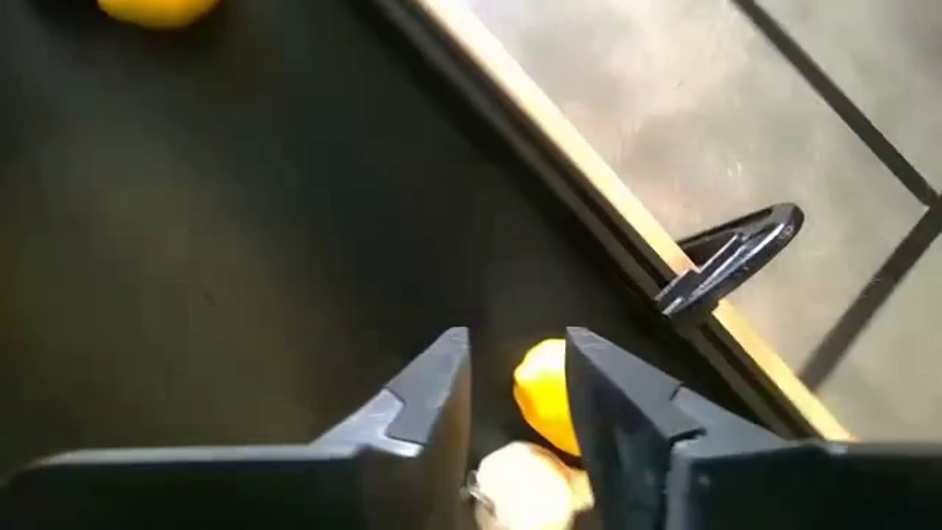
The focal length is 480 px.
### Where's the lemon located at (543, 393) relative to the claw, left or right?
Right

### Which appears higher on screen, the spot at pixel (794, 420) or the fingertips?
The fingertips

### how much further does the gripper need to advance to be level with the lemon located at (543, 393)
Around 0.083 meters

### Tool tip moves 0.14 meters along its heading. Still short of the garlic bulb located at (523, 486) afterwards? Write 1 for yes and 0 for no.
0

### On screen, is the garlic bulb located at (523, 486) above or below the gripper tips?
Below

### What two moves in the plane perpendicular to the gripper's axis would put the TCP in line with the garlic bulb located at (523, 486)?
Right 0.008 meters and down 0.102 meters

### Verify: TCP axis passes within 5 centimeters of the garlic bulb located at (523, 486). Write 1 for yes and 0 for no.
0

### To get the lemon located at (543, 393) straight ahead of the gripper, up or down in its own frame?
Down

